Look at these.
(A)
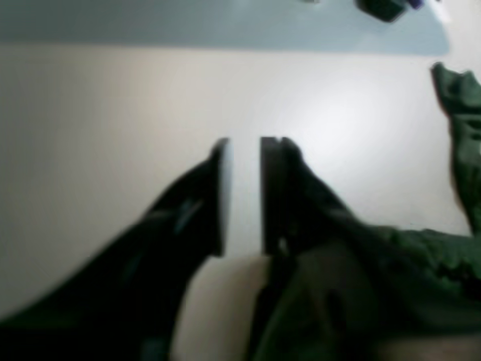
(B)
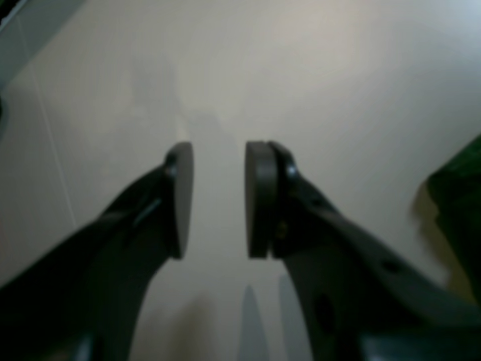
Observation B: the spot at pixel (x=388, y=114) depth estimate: 0.17 m
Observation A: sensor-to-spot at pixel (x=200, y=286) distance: 0.19 m
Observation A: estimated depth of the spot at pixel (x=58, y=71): 0.21 m
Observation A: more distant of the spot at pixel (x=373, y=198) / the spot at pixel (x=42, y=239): the spot at pixel (x=373, y=198)
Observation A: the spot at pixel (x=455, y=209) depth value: 0.36 m
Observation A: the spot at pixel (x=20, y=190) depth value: 0.17 m
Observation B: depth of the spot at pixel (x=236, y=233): 0.20 m
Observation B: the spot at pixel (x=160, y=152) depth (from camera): 0.23 m
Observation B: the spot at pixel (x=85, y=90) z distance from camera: 0.29 m
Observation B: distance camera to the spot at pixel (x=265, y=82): 0.21 m
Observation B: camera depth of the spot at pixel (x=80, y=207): 0.26 m
